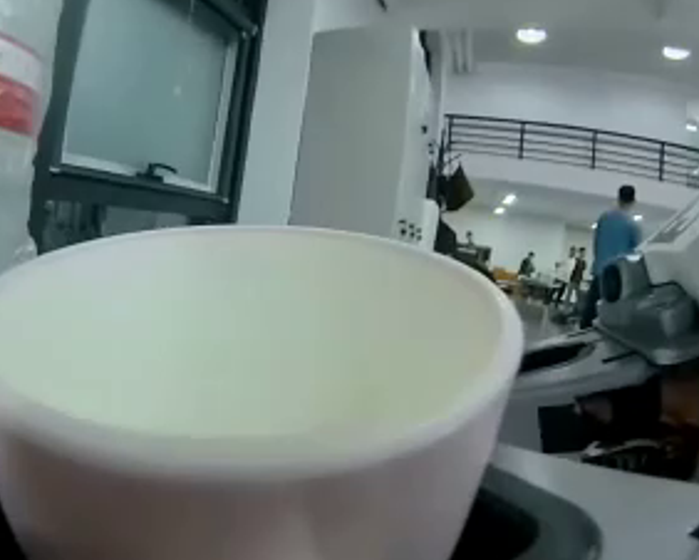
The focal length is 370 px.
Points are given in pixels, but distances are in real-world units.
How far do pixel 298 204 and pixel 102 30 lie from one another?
0.919 meters

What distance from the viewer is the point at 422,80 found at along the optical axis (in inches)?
59.03

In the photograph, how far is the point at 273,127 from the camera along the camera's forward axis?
1426mm

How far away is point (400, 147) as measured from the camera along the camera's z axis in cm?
131.8

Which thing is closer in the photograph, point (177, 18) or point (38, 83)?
point (38, 83)

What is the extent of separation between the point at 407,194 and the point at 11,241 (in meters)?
1.349

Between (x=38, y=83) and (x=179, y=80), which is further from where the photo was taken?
(x=179, y=80)

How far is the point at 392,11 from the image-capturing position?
234.5 centimetres

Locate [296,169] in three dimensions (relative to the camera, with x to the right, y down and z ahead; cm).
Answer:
(-19.6, -43.4, 143.0)

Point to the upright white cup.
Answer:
(244, 442)

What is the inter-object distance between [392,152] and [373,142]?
8.3 centimetres

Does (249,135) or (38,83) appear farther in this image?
(249,135)

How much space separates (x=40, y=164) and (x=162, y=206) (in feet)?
1.543

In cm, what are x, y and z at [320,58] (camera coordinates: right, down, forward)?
(-7.4, -87.9, 136.8)

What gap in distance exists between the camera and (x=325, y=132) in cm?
138.7

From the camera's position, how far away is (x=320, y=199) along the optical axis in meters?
1.413

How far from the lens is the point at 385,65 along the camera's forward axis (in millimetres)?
1304

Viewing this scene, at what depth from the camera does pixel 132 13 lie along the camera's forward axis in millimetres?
878
